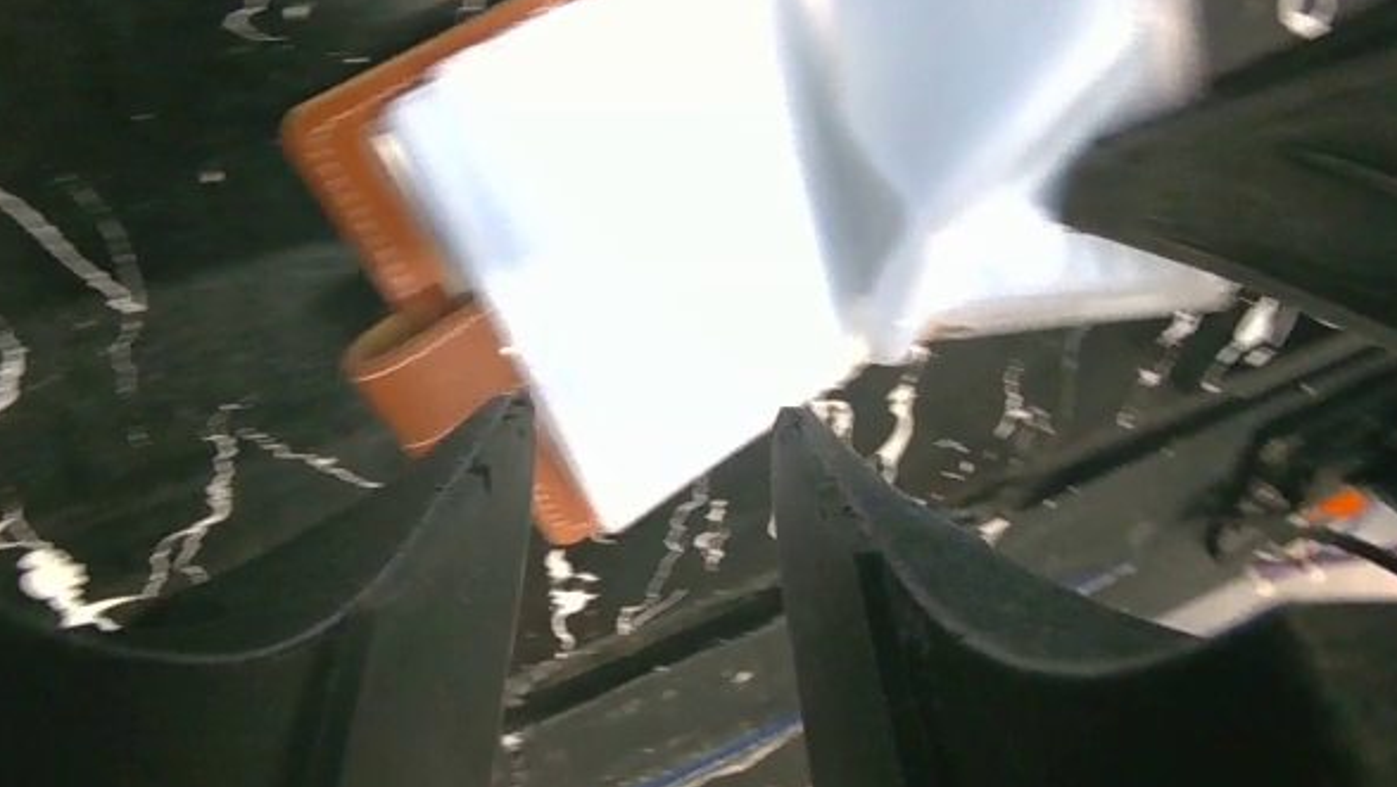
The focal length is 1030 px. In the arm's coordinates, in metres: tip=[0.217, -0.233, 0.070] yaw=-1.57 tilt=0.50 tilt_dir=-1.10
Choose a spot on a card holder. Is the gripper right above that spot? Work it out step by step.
Card holder: at (426, 364)
Going straight down, the gripper lands at: (566, 305)
Error right in the picture ~ -0.024 m
Error up in the picture ~ -0.008 m
Picture right, in the arm's axes = (cos(yaw), sin(yaw)) = (cos(-1.57), sin(-1.57)) = (0.001, -1.000)
Picture up, in the arm's axes = (-sin(yaw), cos(yaw)) = (1.000, 0.001)
Move = error right * picture right + error up * picture up = -0.024 * (0.001, -1.000) + (-0.008) * (1.000, 0.001) = (-0.008, 0.024) m
Goal = tip + move = (0.217, -0.233) + (-0.008, 0.024) = (0.209, -0.209) m
Distance to move = sqrt((-0.008)**2 + 0.024**2) = 0.025 m
Lined up (within 0.02 m)? 0.025 >= 0.02, so no
